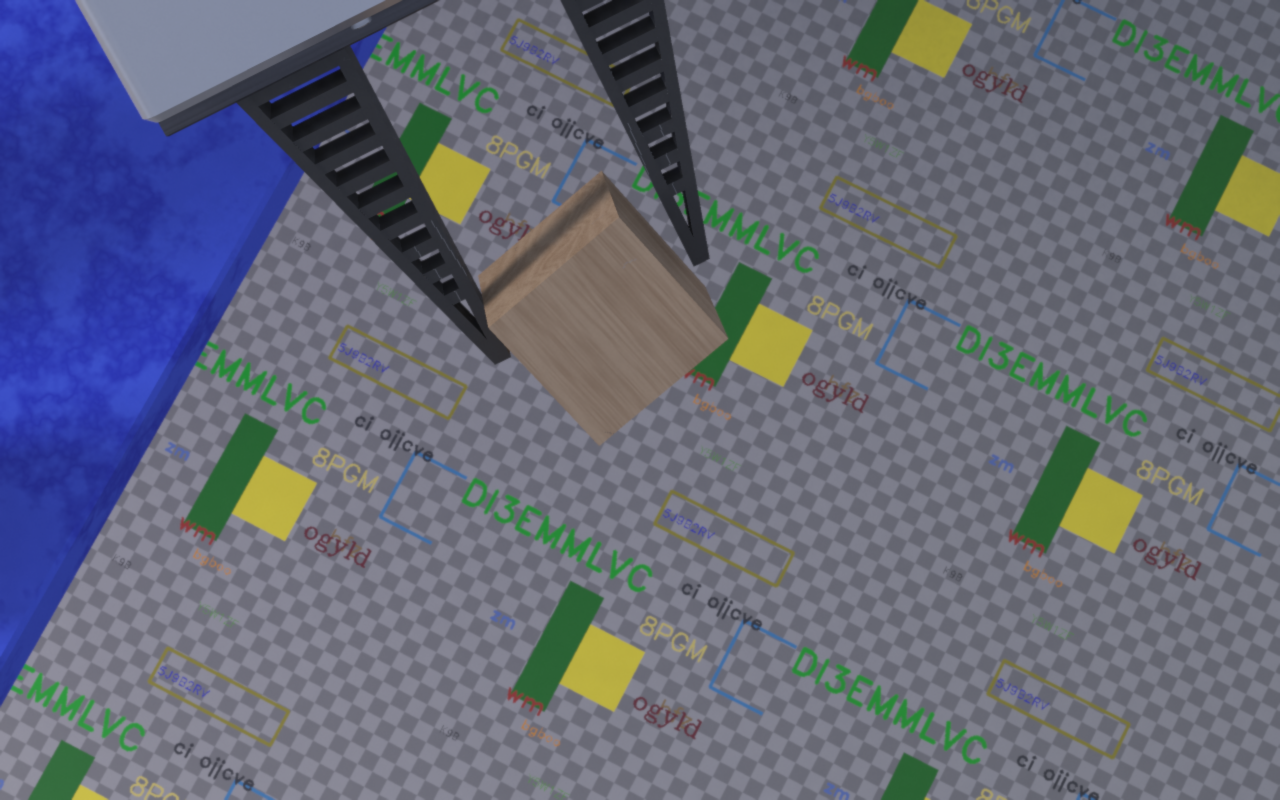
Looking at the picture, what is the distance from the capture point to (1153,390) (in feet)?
5.56

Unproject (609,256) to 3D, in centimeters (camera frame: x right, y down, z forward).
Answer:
(-0.7, -3.2, 64.2)

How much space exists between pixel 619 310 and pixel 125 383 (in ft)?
1.37

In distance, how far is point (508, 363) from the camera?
1.70 m

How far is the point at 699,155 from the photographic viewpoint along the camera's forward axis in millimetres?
1726

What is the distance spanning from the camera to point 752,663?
1659 millimetres

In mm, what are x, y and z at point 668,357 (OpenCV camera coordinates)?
(6, -10, 652)

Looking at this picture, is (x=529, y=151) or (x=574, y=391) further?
(x=529, y=151)

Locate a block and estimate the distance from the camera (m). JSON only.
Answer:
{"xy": [600, 309], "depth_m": 0.646}

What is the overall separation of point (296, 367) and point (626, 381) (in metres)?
1.06

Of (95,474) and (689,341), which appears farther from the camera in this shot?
(95,474)

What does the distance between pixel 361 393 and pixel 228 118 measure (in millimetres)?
655

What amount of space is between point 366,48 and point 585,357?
446mm

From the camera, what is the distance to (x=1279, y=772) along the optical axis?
5.403 feet

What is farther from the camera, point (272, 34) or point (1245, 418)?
point (1245, 418)

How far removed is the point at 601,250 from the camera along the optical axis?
64.2 cm

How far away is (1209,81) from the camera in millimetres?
1738

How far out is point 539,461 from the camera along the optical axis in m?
1.69
